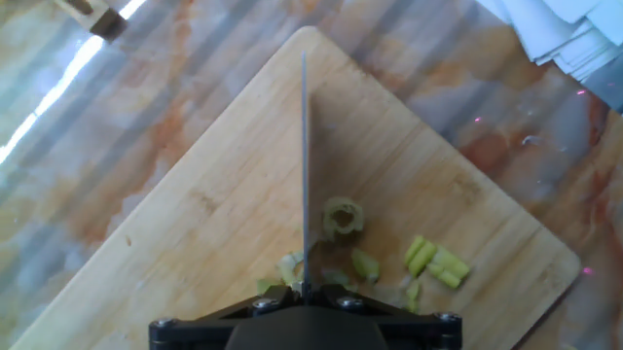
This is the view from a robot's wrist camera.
(1) The point at (369, 121): more than 10 cm from the lens or not? Reply YES or NO.
Solution: YES
(2) How far apart are the point at (298, 207) and the point at (223, 78) in real space, point to point (centimeters)? Roughly is fine. Leave out the unit.
Solution: 10
(3) Camera-to-point at (604, 316) range (centimeters)? Roughly is fine. Leave out the unit.
Solution: 29
(4) what depth is the point at (223, 78) at
I need it in centimeters. Roughly is fine. Leave out the unit.
Solution: 29
